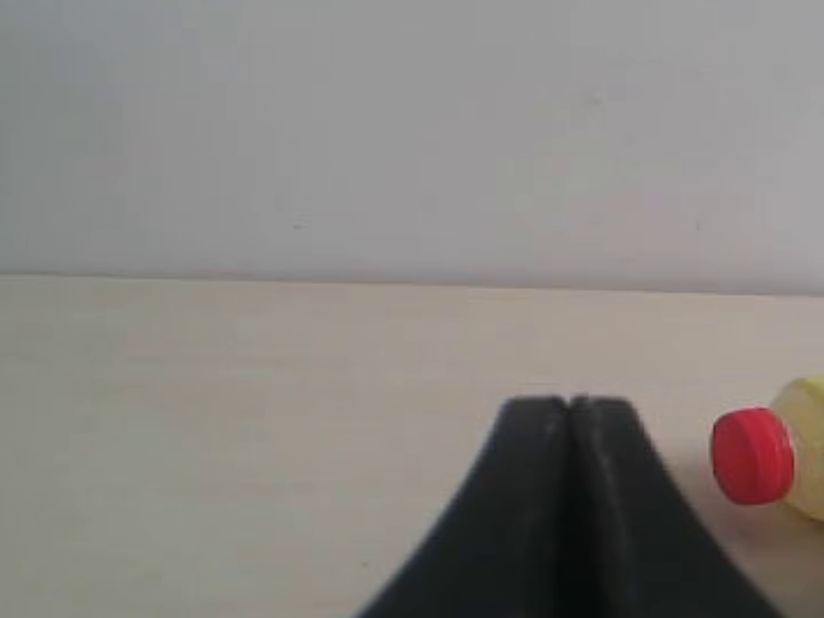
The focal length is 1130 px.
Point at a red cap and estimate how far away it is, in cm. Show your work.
Pixel: (751, 455)
Edges: (744, 408), (760, 504)
Size in pixels = √((760 − 744)² + (504 − 408)²) = 97 px
Real size ≈ 4.1 cm
Distance from the camera = focal length × real size / size in pixels = 1130 × 4.1 / 97 = 47.8 cm
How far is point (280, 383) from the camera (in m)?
0.581
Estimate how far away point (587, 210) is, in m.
0.722
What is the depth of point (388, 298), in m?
0.688
